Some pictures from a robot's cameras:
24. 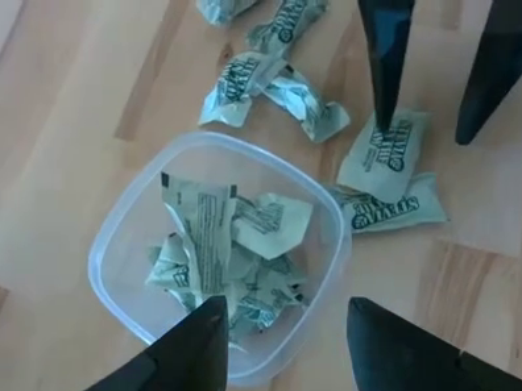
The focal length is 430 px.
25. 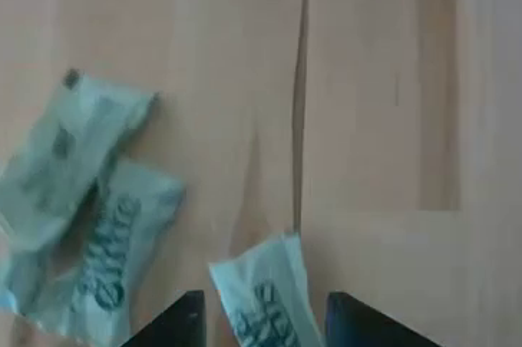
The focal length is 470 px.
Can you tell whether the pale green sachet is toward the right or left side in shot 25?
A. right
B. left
B
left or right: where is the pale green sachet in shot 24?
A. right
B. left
A
